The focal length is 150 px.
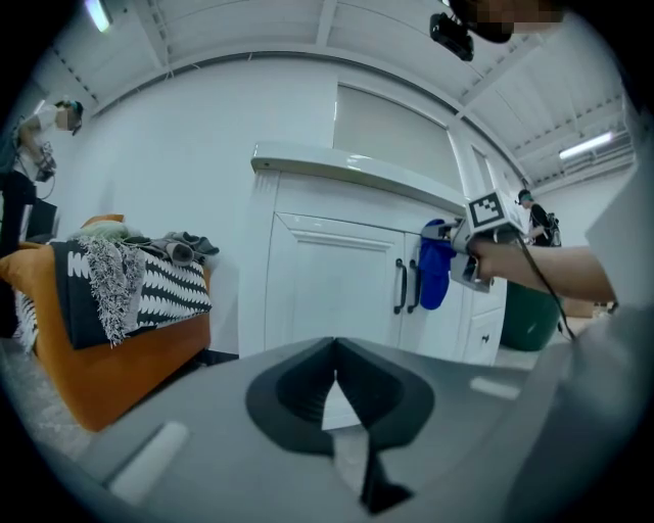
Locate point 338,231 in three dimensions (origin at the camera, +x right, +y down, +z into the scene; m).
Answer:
(0.017, -0.058, 0.300)

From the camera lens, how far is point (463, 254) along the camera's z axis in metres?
0.213

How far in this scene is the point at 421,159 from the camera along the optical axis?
3.983 feet

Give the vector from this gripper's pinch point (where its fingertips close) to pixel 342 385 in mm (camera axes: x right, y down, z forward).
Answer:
(1, 38, -16)

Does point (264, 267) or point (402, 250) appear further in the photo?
point (402, 250)

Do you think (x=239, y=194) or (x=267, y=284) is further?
(x=239, y=194)

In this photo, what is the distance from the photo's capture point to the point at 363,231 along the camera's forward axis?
312 millimetres

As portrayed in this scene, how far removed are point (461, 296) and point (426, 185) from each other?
0.334m

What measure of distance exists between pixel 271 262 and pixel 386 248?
23.8 centimetres

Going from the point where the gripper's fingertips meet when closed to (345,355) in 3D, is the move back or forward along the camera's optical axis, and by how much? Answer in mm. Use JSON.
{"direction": "back", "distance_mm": 19}

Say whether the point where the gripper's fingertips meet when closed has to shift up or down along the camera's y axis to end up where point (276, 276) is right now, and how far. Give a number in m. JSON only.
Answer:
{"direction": "up", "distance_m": 0.025}

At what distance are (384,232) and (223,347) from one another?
89.2 cm

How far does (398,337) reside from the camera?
31.5 cm

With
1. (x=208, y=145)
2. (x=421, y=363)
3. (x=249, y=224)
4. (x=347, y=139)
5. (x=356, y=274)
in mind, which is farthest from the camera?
(x=347, y=139)

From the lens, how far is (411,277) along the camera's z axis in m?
0.329

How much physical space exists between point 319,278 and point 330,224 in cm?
10.8

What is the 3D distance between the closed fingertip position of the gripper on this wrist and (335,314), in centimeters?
18.8

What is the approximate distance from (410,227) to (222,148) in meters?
1.119

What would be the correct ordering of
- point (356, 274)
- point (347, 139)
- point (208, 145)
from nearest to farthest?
1. point (356, 274)
2. point (208, 145)
3. point (347, 139)

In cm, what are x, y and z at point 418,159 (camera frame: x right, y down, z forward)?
(84.6, -96.7, 120.3)

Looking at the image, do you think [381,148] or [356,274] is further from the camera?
[381,148]

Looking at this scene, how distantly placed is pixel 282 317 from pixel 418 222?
0.373 meters

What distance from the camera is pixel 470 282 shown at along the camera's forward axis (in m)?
0.196

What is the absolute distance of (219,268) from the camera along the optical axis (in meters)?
0.667

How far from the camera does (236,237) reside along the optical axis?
0.698 meters

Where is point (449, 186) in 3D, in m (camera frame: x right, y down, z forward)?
(1.239, -0.774, 1.279)

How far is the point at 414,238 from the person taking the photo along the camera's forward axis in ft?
1.116
